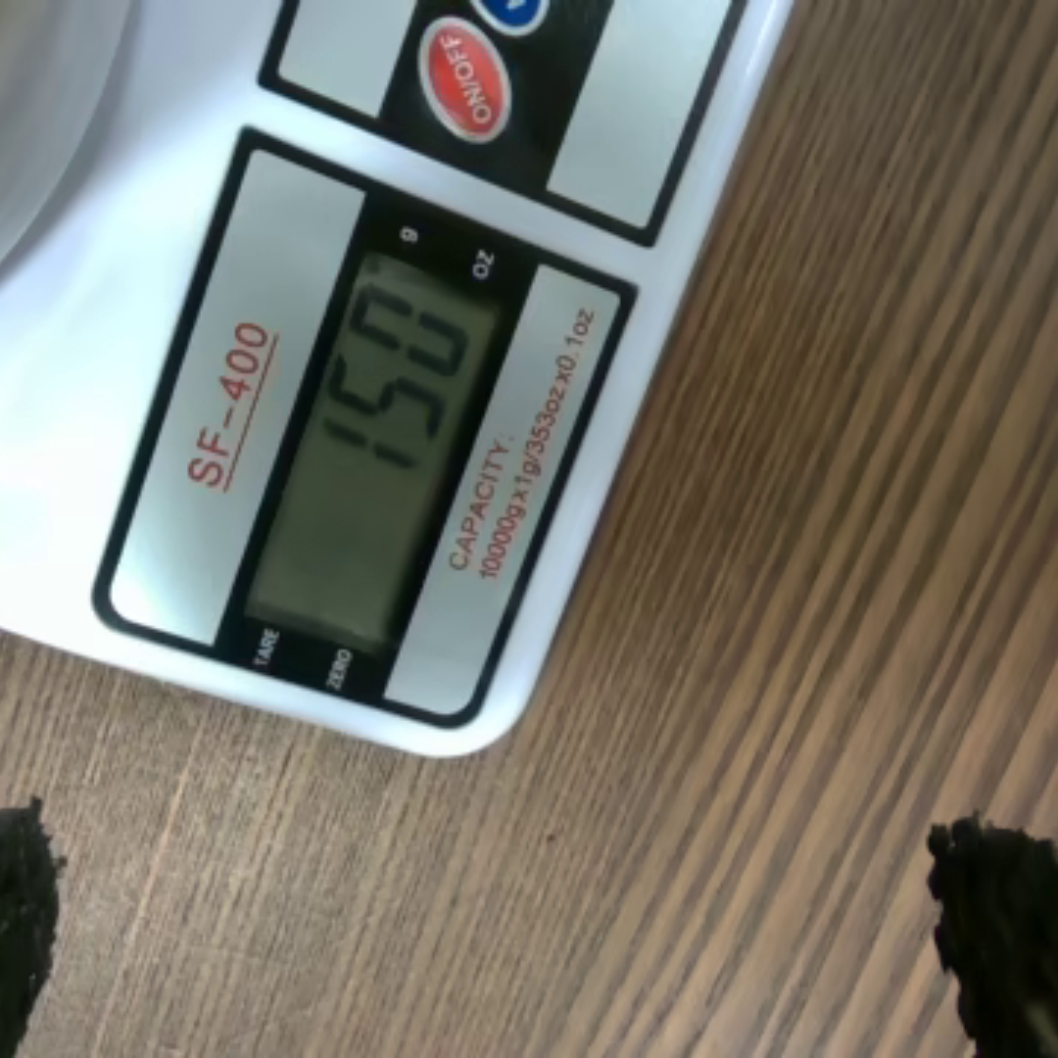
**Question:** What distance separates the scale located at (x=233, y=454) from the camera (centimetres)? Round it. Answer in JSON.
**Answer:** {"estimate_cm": 13}

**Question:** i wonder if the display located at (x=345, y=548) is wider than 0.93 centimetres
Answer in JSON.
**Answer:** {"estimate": true}

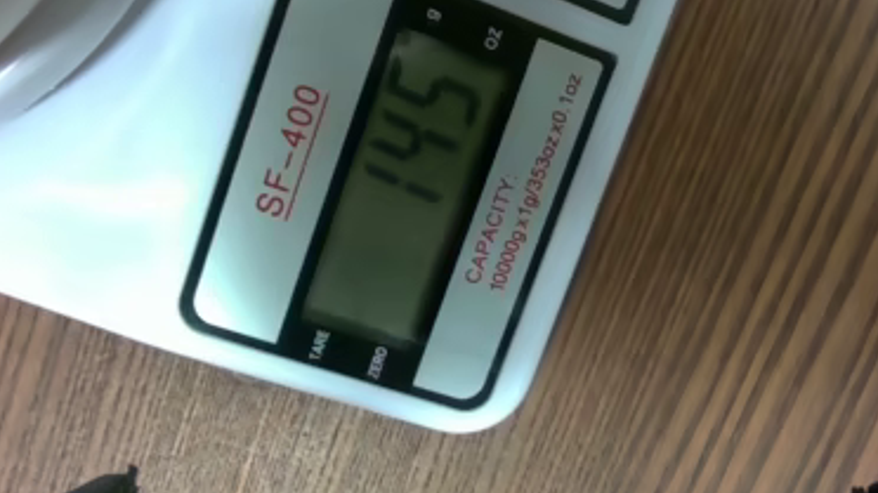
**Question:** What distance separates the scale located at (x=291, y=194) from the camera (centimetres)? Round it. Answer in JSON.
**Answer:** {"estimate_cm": 13}

